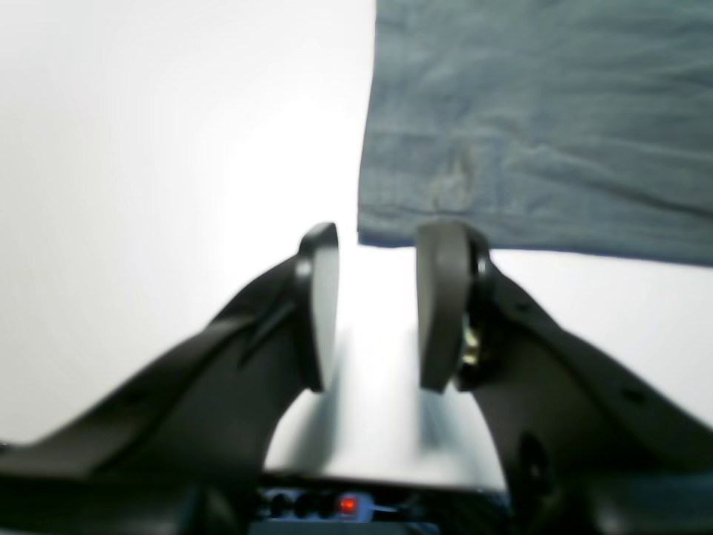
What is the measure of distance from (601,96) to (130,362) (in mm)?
270

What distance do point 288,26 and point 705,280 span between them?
256 millimetres

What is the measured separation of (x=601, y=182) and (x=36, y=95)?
0.953ft

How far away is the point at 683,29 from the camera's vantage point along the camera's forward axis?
0.776 feet

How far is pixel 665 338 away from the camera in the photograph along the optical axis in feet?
0.587

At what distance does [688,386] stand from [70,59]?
34.5 cm

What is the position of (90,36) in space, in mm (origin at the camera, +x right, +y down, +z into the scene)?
(-142, -124, 226)

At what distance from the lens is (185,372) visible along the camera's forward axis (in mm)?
67

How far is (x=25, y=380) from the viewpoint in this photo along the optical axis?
0.165 m

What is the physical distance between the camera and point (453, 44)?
0.752ft

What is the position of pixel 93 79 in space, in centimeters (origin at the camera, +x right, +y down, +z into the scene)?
(-13.3, -9.6, 21.5)

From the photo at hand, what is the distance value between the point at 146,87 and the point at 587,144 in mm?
230

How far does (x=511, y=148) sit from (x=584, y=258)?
0.222ft

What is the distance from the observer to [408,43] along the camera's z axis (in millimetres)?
229

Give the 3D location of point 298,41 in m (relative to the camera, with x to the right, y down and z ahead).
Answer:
(-0.031, -0.124, 0.224)

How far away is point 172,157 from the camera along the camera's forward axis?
0.646 ft

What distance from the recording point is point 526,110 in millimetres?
216

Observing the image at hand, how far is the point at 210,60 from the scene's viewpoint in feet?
0.714
